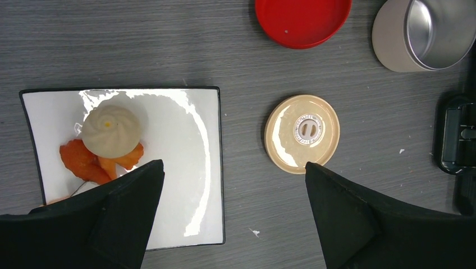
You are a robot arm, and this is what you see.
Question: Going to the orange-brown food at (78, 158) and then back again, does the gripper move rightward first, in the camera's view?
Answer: no

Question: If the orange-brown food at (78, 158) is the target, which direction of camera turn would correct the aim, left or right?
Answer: left

